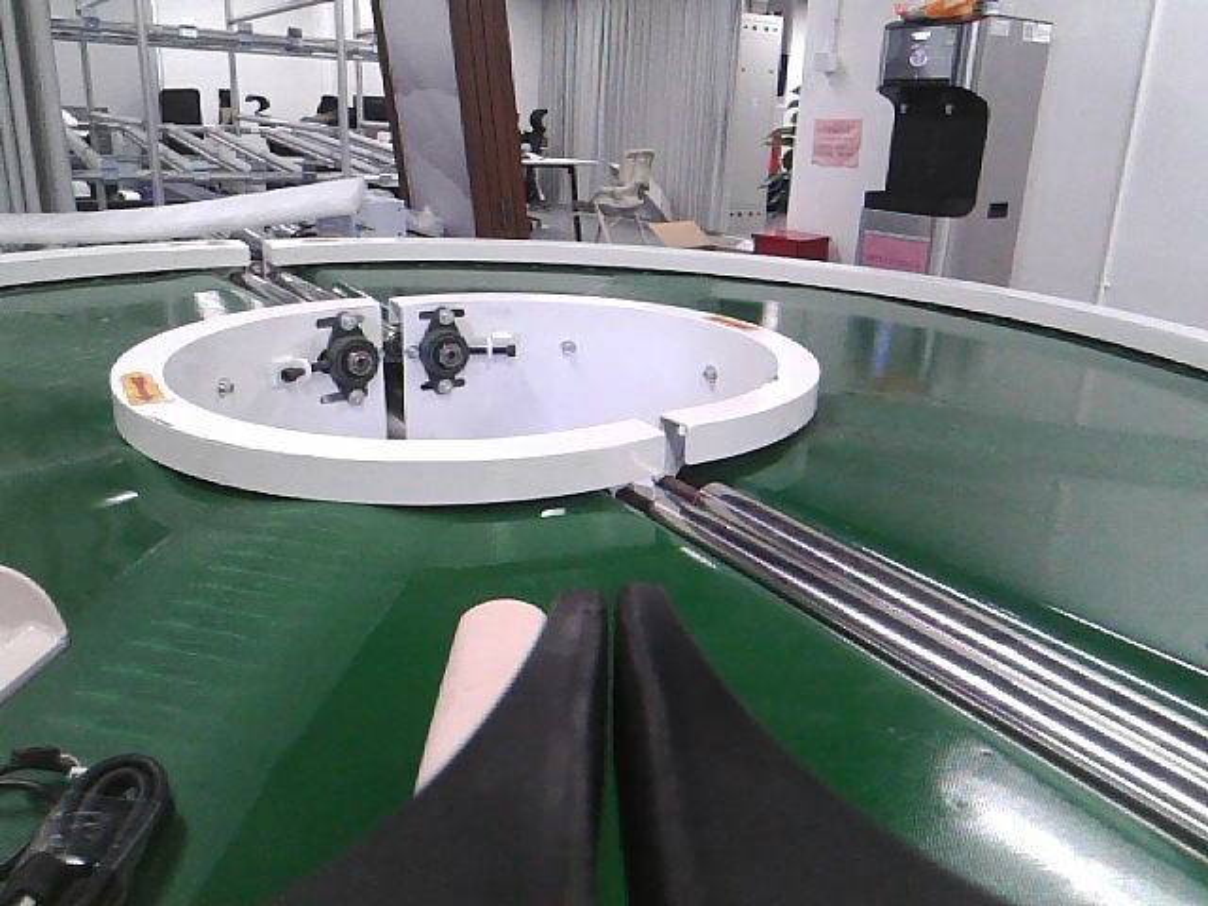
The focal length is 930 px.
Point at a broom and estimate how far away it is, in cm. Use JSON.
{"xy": [484, 684], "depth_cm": 34.3}
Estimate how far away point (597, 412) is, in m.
1.142
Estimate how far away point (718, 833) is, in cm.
7.0
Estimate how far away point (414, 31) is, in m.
2.090
